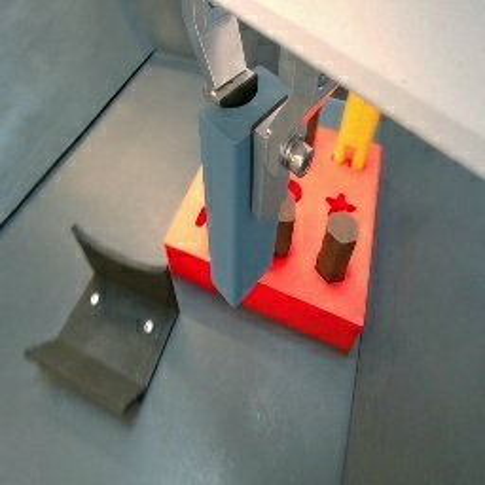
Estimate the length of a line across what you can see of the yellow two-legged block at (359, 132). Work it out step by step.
Physical size ≈ 4.1 cm
Edges: (339, 127), (372, 136)
Size in pixels = √((372 - 339)² + (136 - 127)²) = 34 px
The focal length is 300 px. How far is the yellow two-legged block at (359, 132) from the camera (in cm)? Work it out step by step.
Distance = focal length × physical size / size in pixels = 300 × 4.1 / 34 = 36.2 cm
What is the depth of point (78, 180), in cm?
46.7
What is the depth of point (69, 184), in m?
0.464
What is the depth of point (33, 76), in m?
0.478
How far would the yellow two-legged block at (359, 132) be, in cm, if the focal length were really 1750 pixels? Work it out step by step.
Distance = focal length × physical size / size in pixels = 1750 × 4.1 / 34 = 211.0 cm
